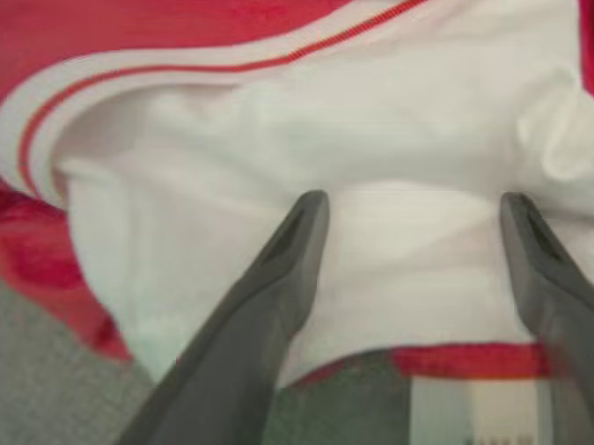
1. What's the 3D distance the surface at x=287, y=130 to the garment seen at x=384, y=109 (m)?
0.023 metres
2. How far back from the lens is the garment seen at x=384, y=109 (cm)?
About 9.5 centimetres from the camera.
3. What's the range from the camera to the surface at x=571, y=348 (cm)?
The camera is 6.3 centimetres from the surface at x=571, y=348.
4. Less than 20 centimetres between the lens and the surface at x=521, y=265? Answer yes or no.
yes
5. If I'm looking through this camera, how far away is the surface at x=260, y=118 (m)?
The camera is 0.102 metres from the surface at x=260, y=118.
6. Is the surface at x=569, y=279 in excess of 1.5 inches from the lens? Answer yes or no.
yes
